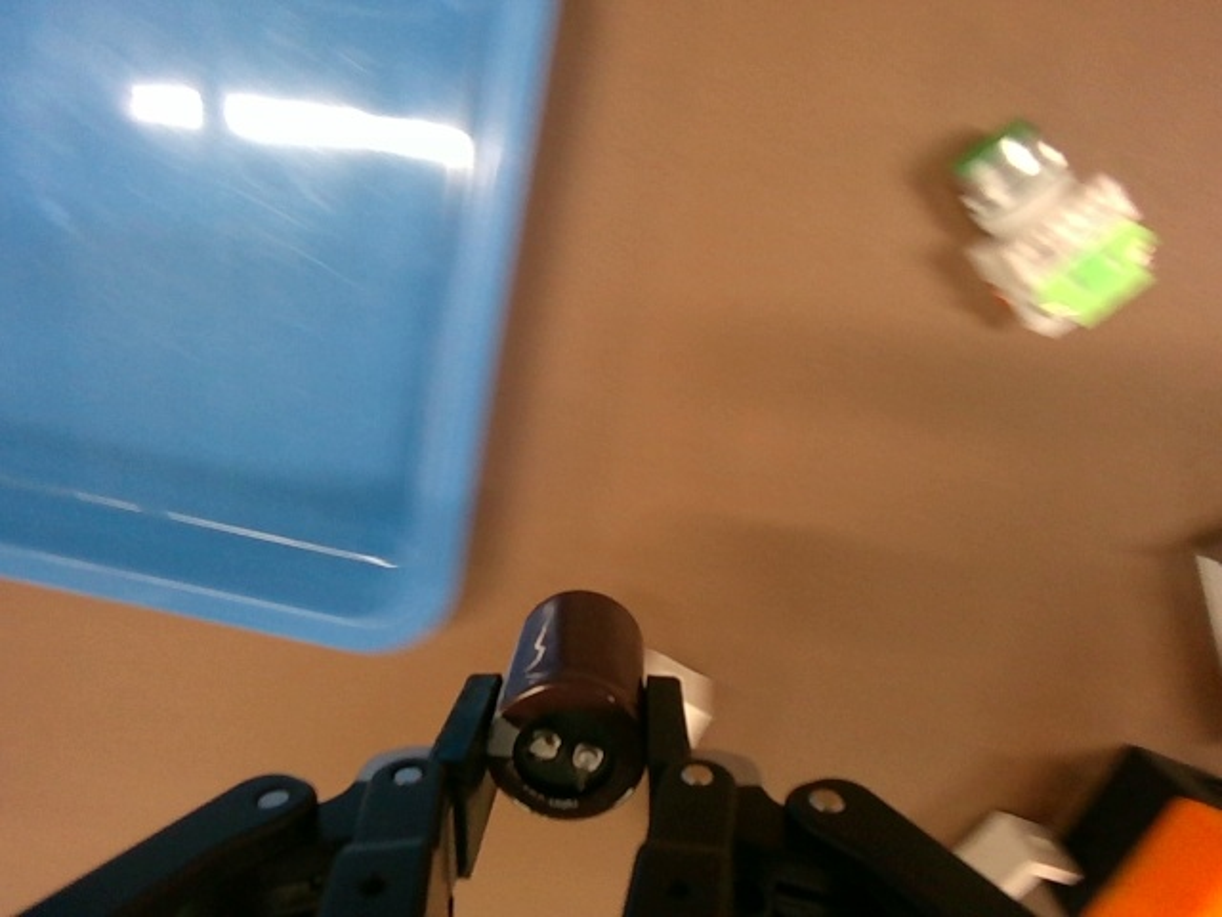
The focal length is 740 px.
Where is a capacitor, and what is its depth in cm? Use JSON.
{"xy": [566, 740], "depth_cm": 13.6}
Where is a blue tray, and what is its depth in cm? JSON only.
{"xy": [260, 199], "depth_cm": 25.6}
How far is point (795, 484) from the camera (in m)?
0.281
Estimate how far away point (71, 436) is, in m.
0.285
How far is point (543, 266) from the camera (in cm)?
26.0
